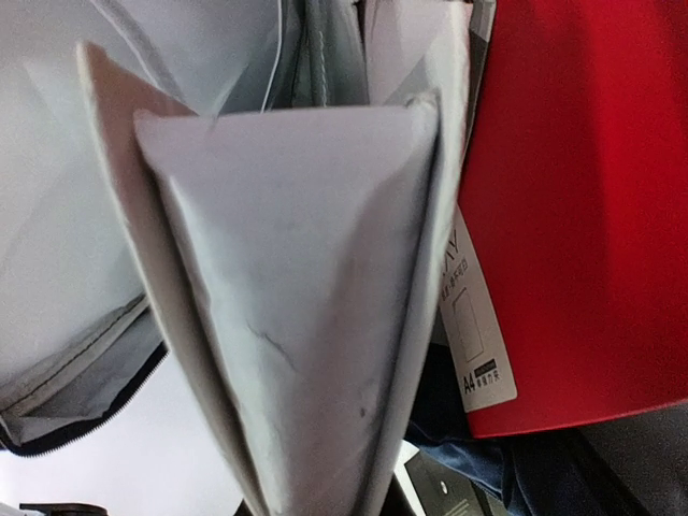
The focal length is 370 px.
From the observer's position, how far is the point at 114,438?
0.508 meters

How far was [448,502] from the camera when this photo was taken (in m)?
0.246

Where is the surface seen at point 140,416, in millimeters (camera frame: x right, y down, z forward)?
(-331, 266, 528)

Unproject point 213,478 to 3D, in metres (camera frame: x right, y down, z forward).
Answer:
(-0.227, 0.407, 0.577)

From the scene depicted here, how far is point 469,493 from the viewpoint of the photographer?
217mm

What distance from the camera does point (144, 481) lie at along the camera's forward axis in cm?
52.5

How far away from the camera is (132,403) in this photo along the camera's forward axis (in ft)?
1.718

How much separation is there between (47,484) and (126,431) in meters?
0.232

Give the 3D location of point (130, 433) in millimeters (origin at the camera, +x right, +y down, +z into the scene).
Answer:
(-352, 300, 520)

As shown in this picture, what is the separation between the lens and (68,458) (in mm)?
474

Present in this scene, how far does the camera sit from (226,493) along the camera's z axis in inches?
23.19

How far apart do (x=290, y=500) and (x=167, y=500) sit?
27.59 inches

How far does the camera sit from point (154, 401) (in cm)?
53.9

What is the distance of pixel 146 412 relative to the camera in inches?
20.99
